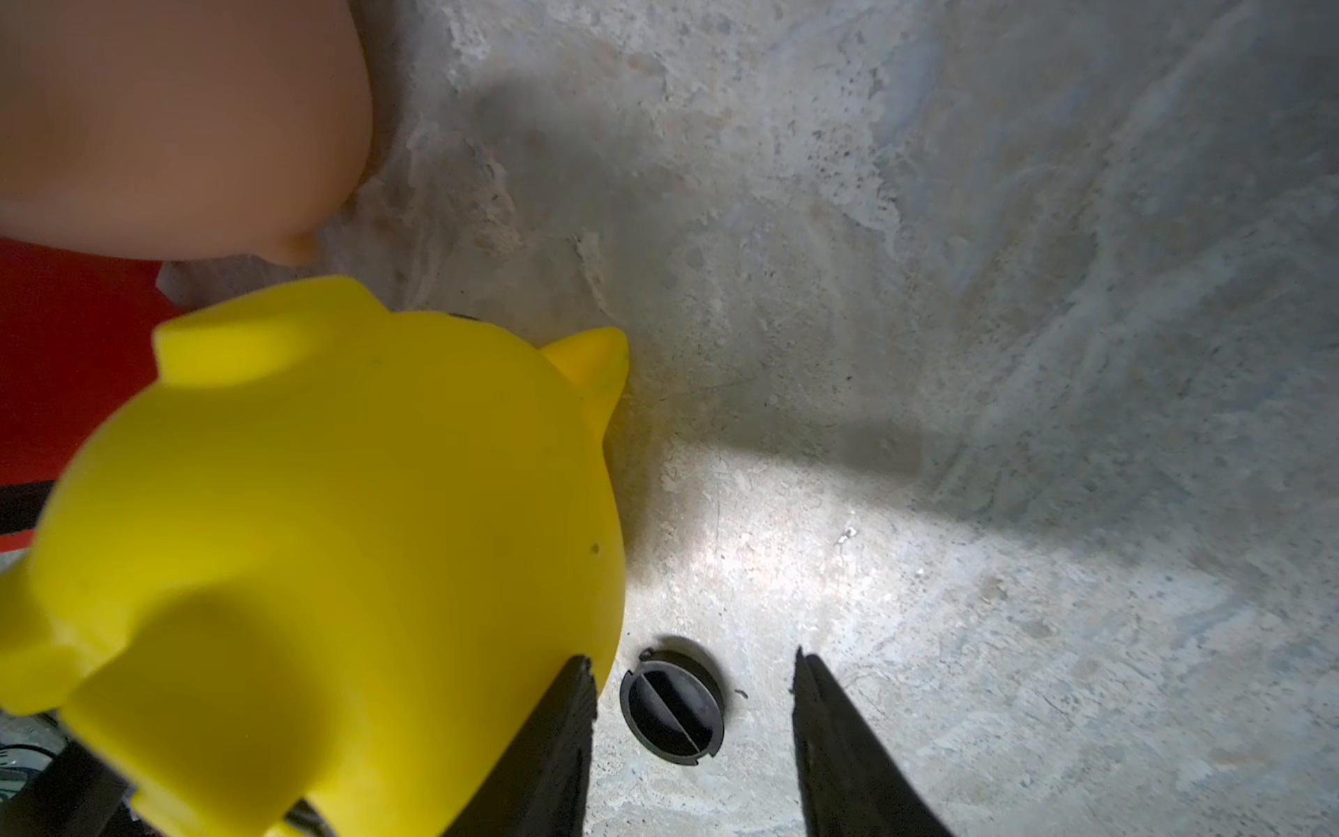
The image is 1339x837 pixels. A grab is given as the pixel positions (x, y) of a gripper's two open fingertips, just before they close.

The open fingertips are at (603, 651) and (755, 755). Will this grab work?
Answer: Yes

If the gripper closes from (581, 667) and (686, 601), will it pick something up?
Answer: No

